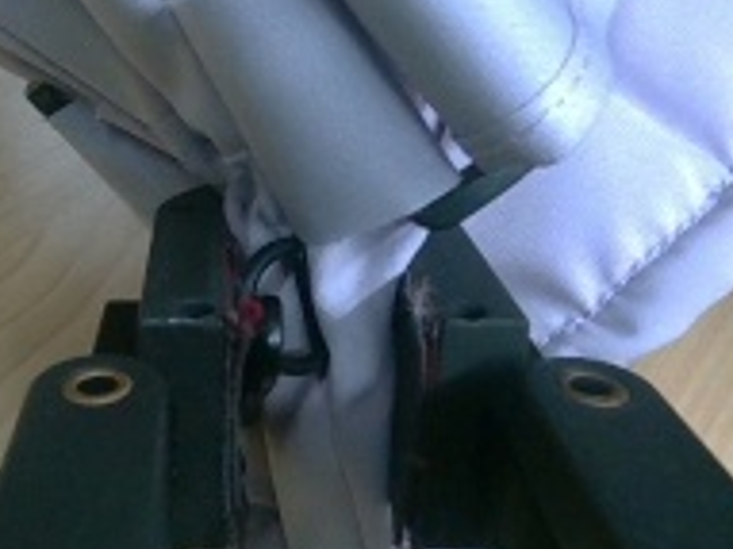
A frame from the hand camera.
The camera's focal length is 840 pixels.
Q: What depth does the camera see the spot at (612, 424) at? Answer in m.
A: 0.072
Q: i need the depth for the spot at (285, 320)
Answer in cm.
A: 9.2
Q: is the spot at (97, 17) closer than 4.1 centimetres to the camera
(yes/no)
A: No.
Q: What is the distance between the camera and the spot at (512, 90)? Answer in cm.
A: 7.4
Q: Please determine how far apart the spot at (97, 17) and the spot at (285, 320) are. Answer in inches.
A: 1.5
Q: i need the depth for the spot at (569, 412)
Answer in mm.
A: 73
